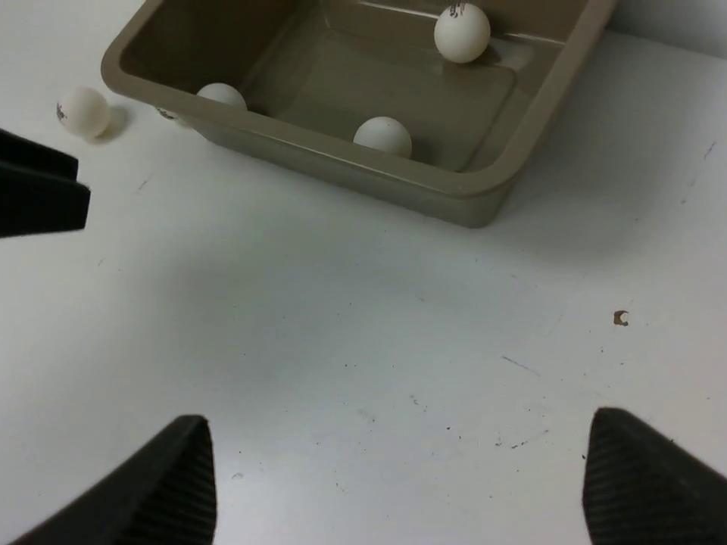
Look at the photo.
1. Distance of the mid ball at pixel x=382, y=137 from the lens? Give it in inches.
17.7
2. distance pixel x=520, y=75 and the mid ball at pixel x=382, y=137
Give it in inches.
5.1
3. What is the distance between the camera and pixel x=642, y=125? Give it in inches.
18.3
